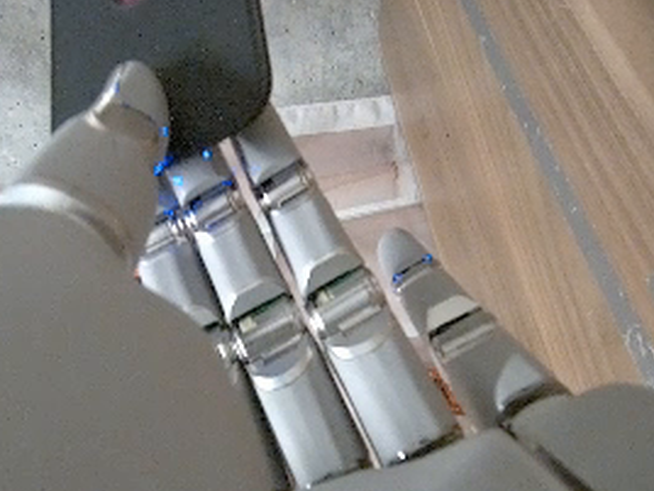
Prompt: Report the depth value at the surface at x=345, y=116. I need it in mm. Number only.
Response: 836

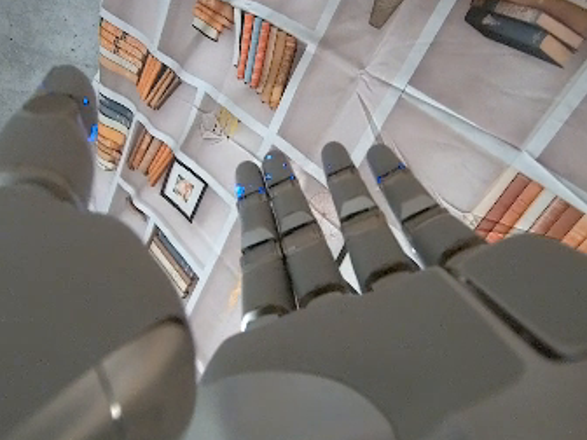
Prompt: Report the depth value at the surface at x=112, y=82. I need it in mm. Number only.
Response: 854

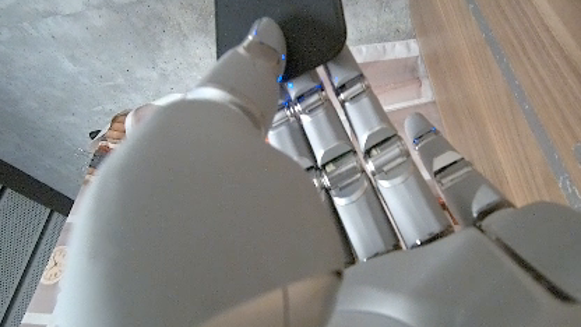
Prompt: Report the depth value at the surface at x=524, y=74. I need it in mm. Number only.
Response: 282

